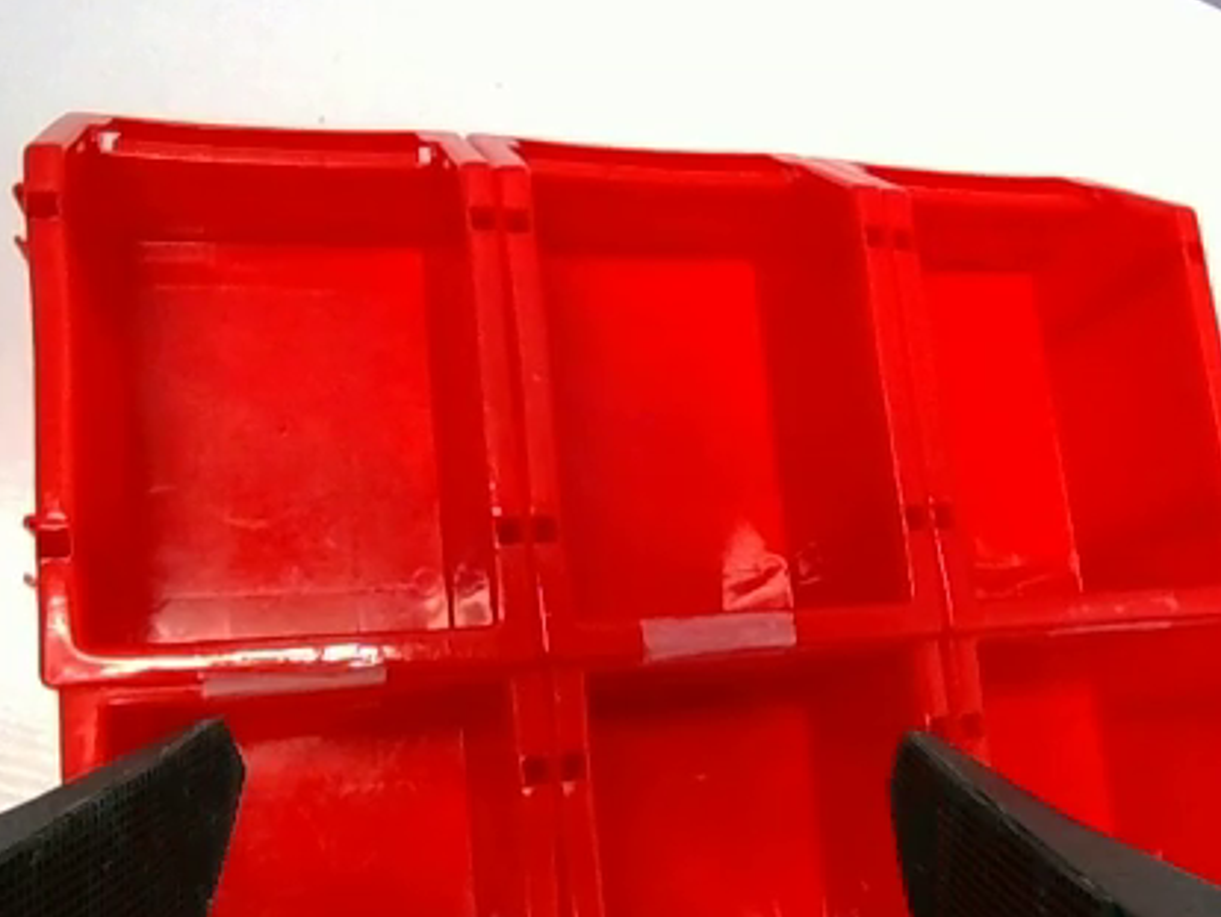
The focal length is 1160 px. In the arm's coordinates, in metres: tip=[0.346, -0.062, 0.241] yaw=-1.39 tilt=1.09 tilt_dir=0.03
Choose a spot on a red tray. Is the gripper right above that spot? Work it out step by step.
Red tray: pixel (564, 868)
Spot straight below the gripper: (394, 796)
Error right in the picture ≈ 0.039 m
Error up in the picture ≈ -0.019 m
Picture right, in the arm's axes = (cos(yaw), sin(yaw)) = (cos(-1.39), sin(-1.39)) = (0.180, -0.984)
Picture up, in the arm's axes = (-sin(yaw), cos(yaw)) = (0.984, 0.180)
Move = error right · picture right + error up · picture up = 0.039 · (0.180, -0.984) + (-0.019) · (0.984, 0.180) = (-0.012, -0.042) m
Goal = tip + move = (0.346, -0.062) + (-0.012, -0.042) = (0.334, -0.104) m
Distance to move = √((-0.012)² + (-0.042)²) = 0.044 m
Lined up (within 0.02 m)? 0.044 ≥ 0.02, so no
